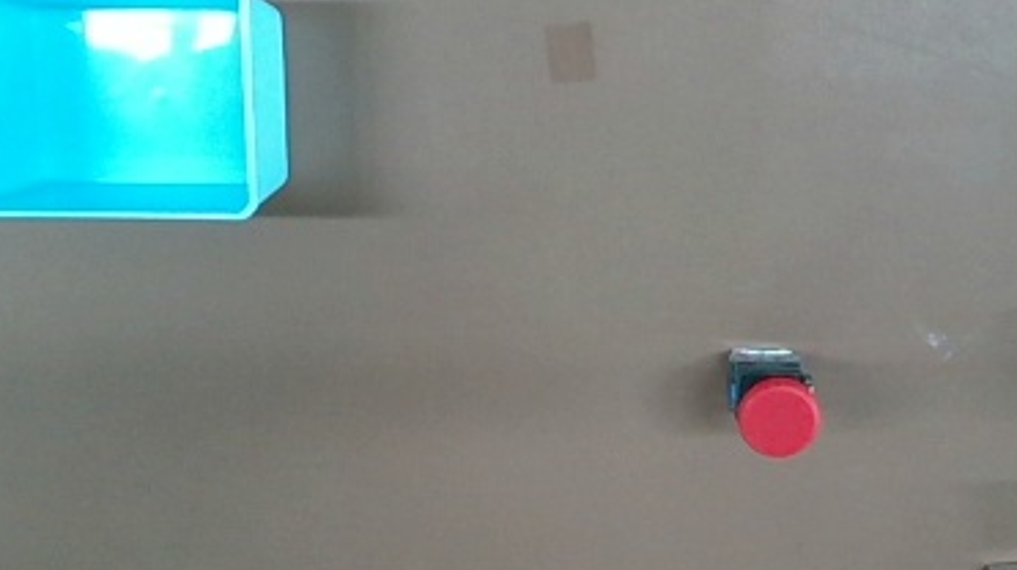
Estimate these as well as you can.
1. The blue box seen at <91, 97> is how far from the red button seen at <779, 412> (inches)? Use a full sentence.
The actual distance between the red button seen at <779, 412> and the blue box seen at <91, 97> is close to 15.3 inches.
2. Measure the width of the red button from the image. [inches] Use a full sentence.
The physical width of the red button comes out to 1.6 inches.
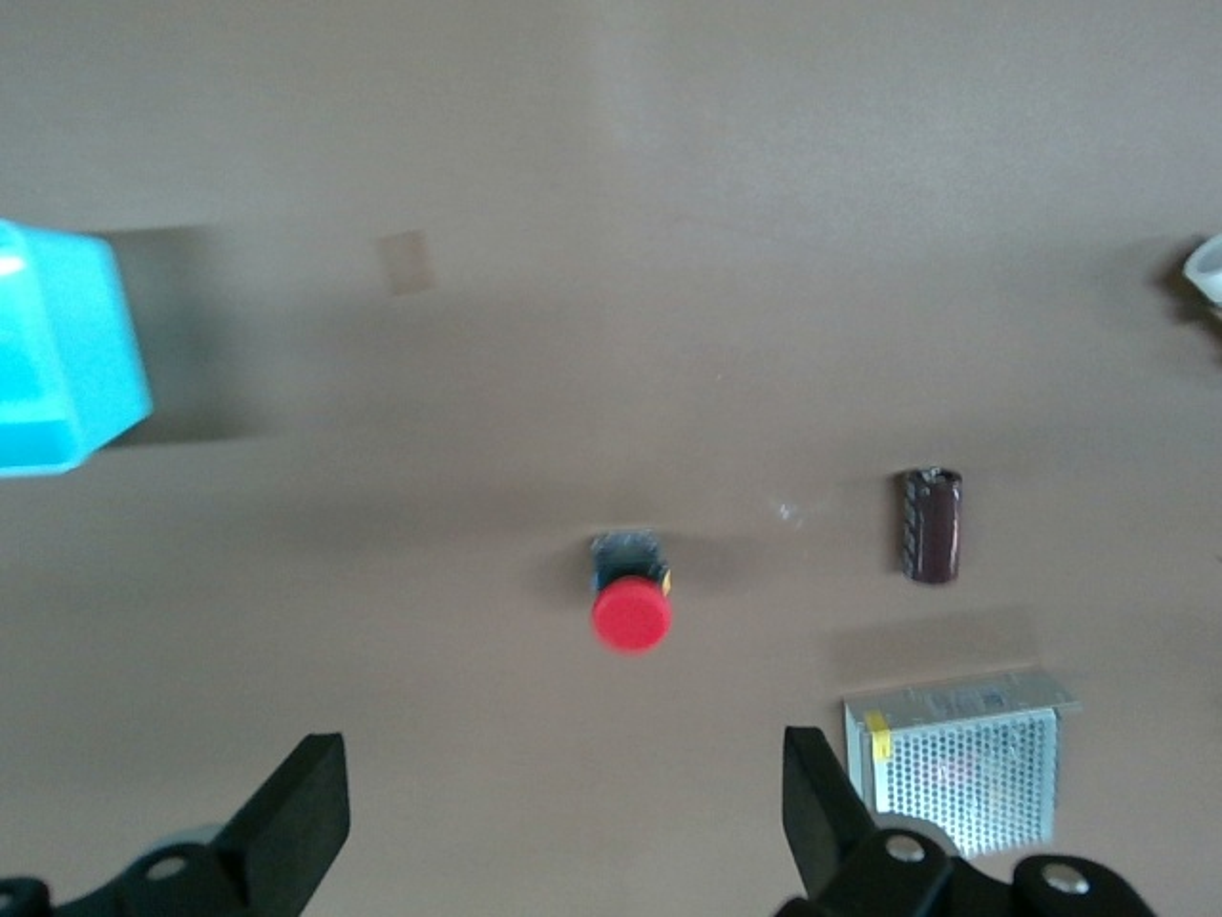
3. The blue box seen at <73, 386> is how far from the red button seen at <631, 610> (inches)? Use a full sentence.
The actual distance between the red button seen at <631, 610> and the blue box seen at <73, 386> is close to 11.0 inches.
